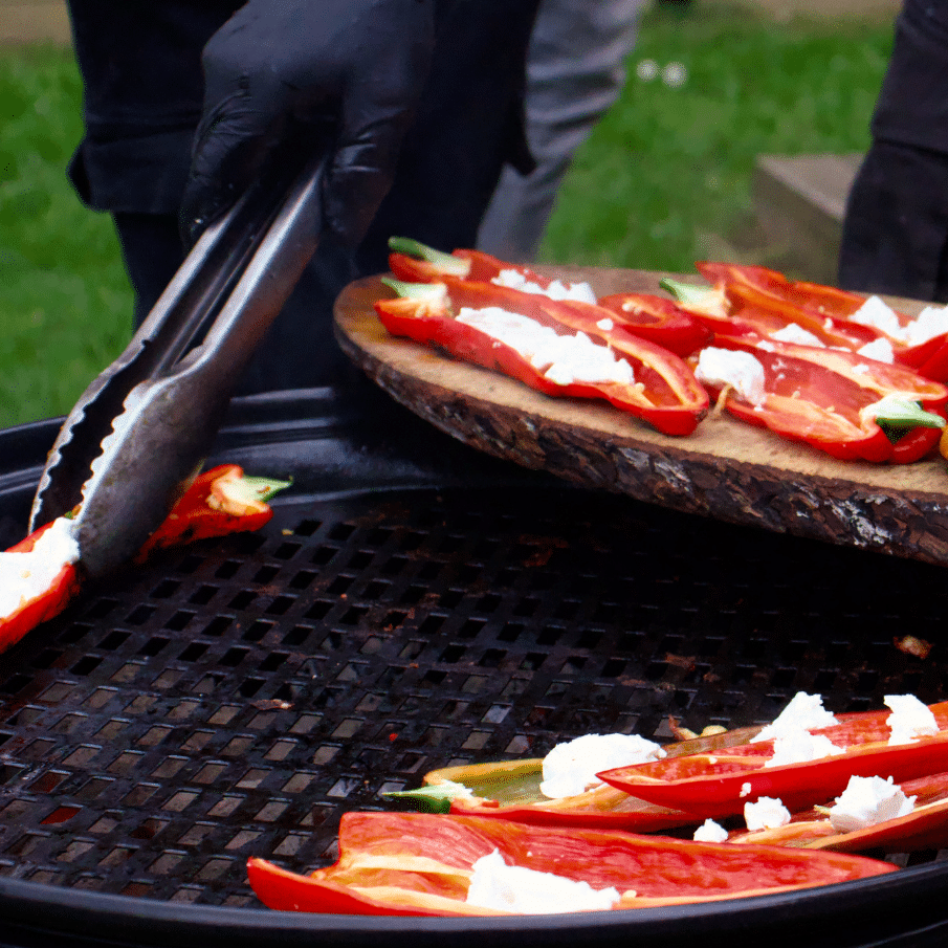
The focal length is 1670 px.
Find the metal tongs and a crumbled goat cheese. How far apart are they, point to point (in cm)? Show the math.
Metal tongs: pixel (178, 373), depth ≈ 60.7 cm
Crumbled goat cheese: pixel (550, 348), depth ≈ 63.9 cm
Gap in the image plane ≈ 13.7 cm
Depth gap = 63.9 - 60.7 = 3.2 cm
Distance = sqrt(gap in the image plane^2 + depth gap^2) = sqrt(13.7^2 + 3.2^2) = 14.1 cm
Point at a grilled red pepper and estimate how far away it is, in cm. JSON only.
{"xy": [577, 855], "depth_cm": 48.5}
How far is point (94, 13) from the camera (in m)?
0.809
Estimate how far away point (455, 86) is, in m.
0.871
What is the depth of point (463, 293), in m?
0.712
